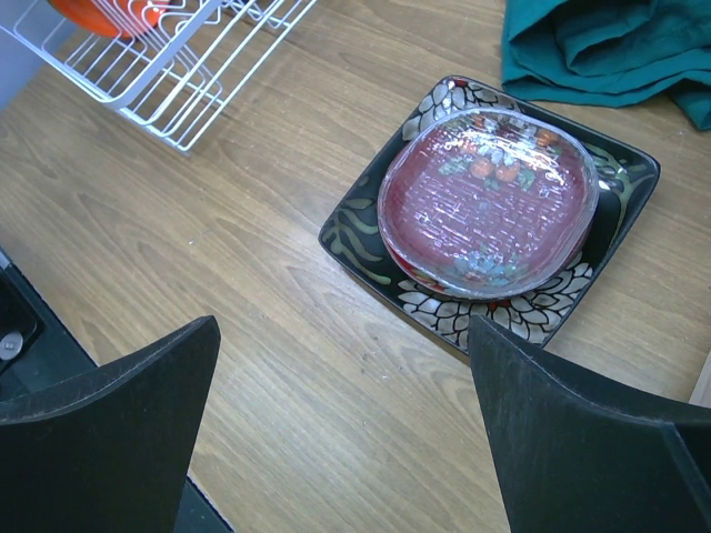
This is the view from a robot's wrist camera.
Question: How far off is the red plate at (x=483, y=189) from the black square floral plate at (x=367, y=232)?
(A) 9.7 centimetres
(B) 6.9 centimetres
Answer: A

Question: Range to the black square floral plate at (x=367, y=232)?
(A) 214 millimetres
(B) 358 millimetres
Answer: B

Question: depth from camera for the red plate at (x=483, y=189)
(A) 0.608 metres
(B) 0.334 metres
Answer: B

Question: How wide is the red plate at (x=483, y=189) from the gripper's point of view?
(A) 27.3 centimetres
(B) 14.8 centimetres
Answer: B

